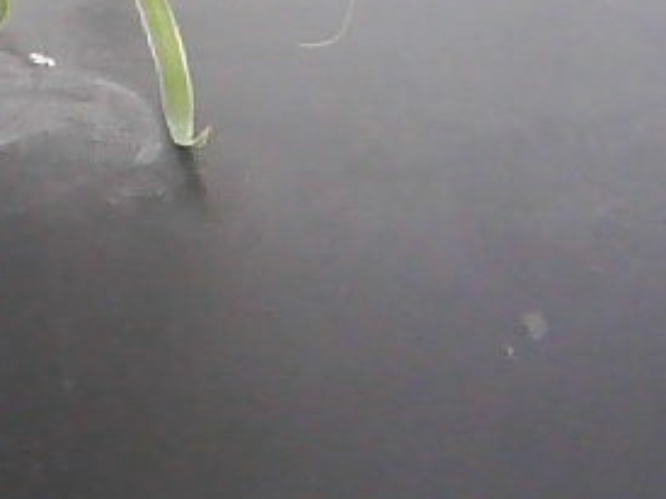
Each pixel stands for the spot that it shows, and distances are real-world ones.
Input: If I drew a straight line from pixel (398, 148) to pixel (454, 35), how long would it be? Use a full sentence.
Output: A string stretched from pixel (398, 148) to pixel (454, 35) would measure 11.1 cm.
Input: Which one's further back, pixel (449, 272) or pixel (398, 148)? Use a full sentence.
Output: Between pixel (449, 272) and pixel (398, 148), the more distant from the lens is pixel (398, 148).
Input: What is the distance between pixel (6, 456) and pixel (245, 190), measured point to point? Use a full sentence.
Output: Measured in 3D, the distance from pixel (6, 456) to pixel (245, 190) is 15.6 cm.
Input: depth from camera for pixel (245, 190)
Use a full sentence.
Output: Looking through the camera, pixel (245, 190) is about 45.3 cm away.
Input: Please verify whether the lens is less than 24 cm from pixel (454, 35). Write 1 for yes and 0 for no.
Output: 0
